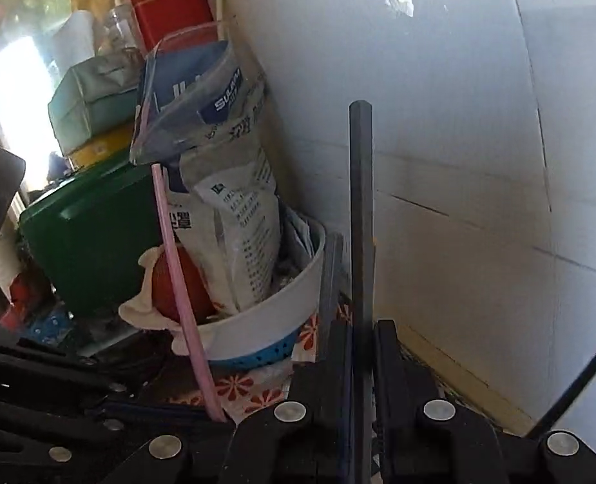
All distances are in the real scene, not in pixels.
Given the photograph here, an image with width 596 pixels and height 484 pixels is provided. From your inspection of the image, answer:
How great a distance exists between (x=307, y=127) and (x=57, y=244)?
1.136 ft

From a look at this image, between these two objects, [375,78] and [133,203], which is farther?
[133,203]

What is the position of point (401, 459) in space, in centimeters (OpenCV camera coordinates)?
(1.8, 4.2, 6.7)

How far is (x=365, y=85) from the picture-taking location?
20.8cm

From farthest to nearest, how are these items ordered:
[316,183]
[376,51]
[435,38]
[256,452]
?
[316,183] > [376,51] > [435,38] > [256,452]

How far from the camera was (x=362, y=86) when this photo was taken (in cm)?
21.1

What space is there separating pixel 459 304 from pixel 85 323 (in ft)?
1.513

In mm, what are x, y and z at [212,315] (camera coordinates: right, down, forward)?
(-84, 71, 379)

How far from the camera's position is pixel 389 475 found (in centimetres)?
6.5

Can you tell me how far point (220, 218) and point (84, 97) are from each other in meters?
0.281

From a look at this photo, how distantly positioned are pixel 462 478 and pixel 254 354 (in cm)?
30.7

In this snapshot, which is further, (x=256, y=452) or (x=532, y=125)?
(x=532, y=125)

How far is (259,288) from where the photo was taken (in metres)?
0.332

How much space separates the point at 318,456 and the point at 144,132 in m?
0.241

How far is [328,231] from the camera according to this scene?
38.3 cm

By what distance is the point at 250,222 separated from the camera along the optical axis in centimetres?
30.8

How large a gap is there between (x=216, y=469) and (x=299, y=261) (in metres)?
0.306

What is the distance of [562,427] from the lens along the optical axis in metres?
0.169

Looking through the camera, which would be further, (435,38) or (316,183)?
(316,183)

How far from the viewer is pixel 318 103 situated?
10.87 inches

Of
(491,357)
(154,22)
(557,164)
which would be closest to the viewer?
(557,164)

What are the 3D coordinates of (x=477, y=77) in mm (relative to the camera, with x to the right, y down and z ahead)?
(66, -63, 131)

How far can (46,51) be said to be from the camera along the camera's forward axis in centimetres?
77.5
